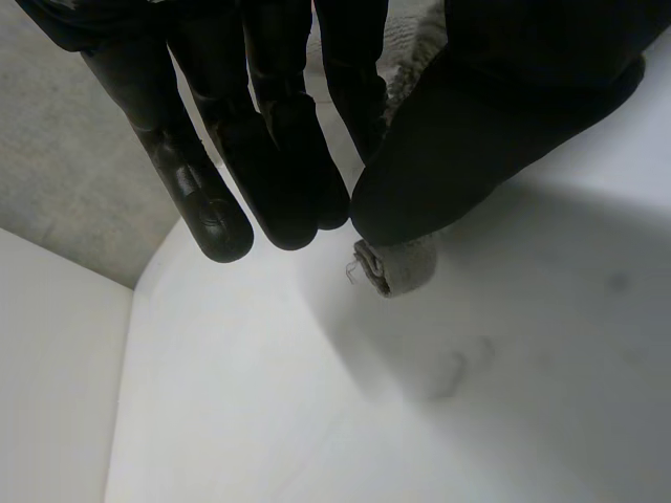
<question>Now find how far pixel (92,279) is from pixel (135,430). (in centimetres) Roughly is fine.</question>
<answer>33</answer>
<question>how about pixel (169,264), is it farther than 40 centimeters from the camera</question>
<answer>yes</answer>
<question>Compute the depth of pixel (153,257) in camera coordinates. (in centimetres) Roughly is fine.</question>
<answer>64</answer>
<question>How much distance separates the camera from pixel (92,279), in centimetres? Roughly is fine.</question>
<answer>59</answer>
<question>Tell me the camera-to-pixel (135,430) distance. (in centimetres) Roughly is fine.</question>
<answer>35</answer>
